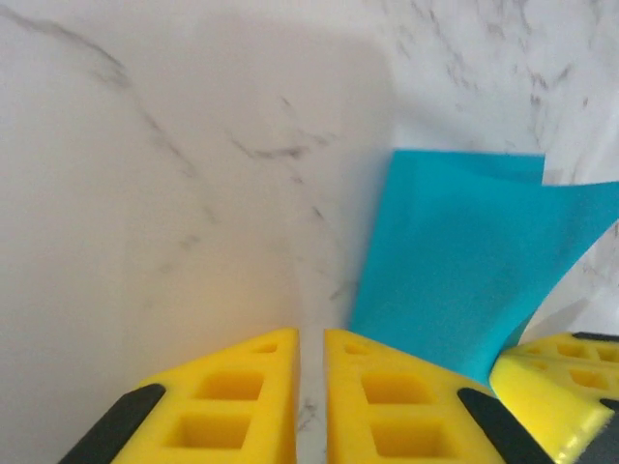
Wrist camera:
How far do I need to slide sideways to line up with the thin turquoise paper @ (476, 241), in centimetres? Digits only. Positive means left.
-6

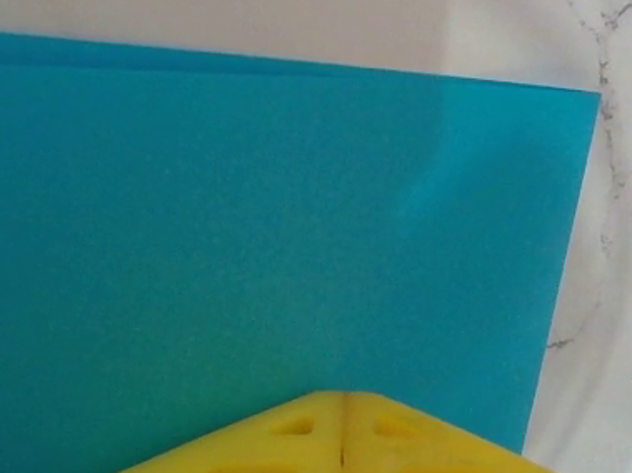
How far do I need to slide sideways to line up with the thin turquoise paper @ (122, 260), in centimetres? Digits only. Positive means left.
2

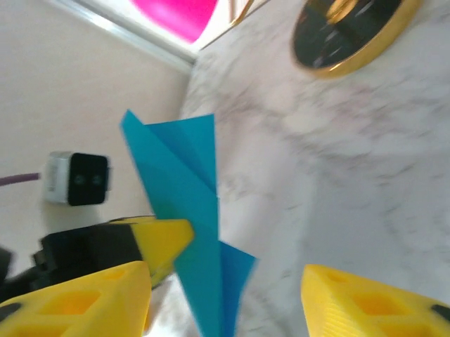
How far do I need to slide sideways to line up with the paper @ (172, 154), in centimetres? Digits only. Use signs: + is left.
4

